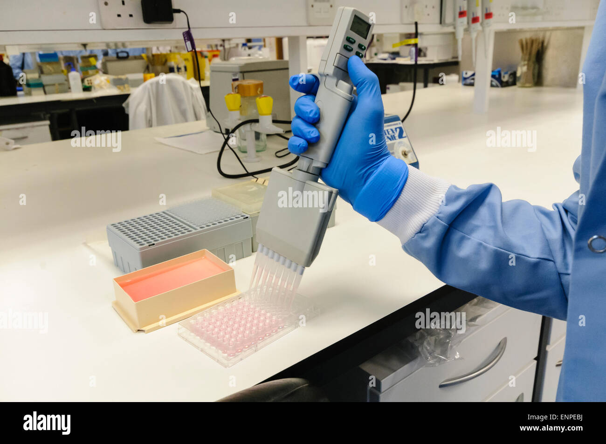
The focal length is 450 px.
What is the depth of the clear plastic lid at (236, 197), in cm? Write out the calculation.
Endpoints: (211, 195), (264, 195)
Real size ≈ 11.2 cm
Size in the image = 264 − 211 = 53 px
Distance = focal length × real size ÷ size in the image = 450 × 11.2 ÷ 53 = 95.1 cm
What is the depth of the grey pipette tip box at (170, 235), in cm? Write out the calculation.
Endpoints: (107, 241), (251, 226)
Real size ≈ 26.6 cm
Size in the image = √((251 − 107)² + (241 − 226)²) = 145 px
Distance = focal length × real size ÷ size in the image = 450 × 26.6 ÷ 145 = 82.6 cm
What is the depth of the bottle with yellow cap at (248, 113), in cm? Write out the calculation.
Endpoints: (252, 79), (257, 152)
Real size ≈ 23.1 cm
Size in the image = √((257 − 252)² + (152 − 79)²) = 73 px
Distance = focal length × real size ÷ size in the image = 450 × 23.1 ÷ 73 = 142.4 cm
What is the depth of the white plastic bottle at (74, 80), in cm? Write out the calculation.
Endpoints: (72, 63), (77, 92)
Real size ≈ 25.8 cm
Size in the image = √((77 − 72)² + (92 − 63)²) = 29 px
Distance = focal length × real size ÷ size in the image = 450 × 25.8 ÷ 29 = 400.3 cm
